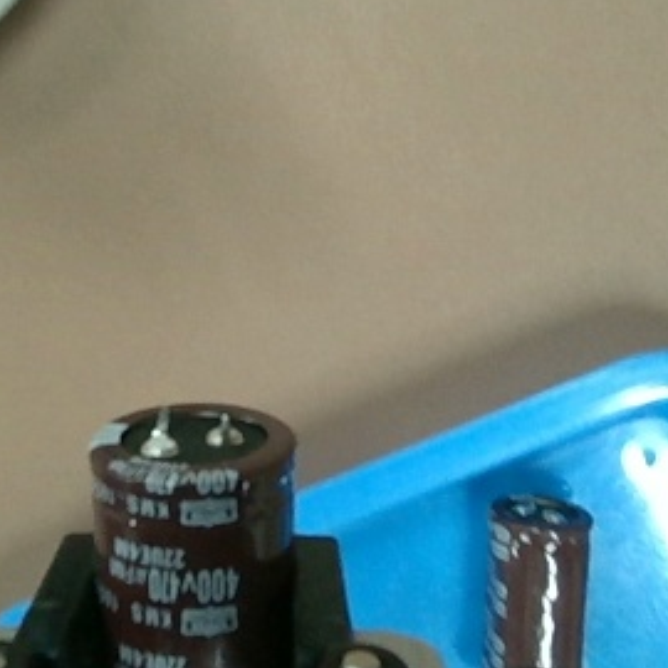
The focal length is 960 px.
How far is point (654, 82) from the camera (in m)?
0.280
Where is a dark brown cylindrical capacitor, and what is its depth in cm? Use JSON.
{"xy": [191, 493], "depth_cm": 13.0}
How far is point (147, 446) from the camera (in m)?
0.139
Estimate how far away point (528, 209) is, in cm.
28.9
